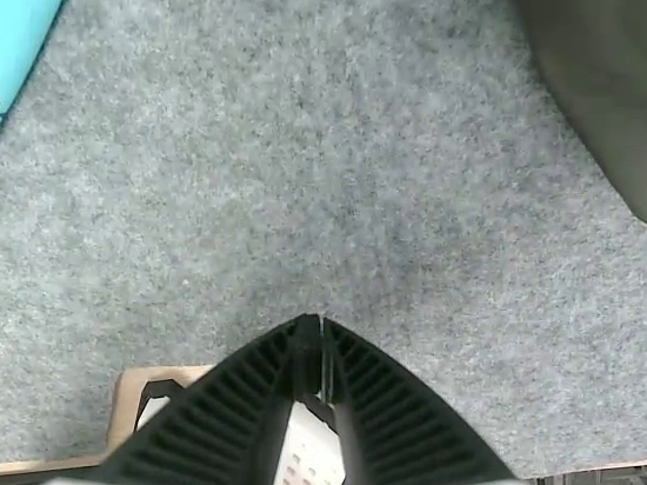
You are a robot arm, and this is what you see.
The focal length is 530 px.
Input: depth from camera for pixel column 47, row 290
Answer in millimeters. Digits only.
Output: 237
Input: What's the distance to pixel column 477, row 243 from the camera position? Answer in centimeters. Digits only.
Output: 20.6
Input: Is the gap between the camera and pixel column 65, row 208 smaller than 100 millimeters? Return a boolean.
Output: False
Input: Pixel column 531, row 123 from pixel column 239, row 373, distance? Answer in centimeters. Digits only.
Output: 13.6
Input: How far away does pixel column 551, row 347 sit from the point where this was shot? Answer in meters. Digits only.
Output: 0.224
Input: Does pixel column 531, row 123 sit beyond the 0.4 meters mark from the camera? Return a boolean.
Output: False
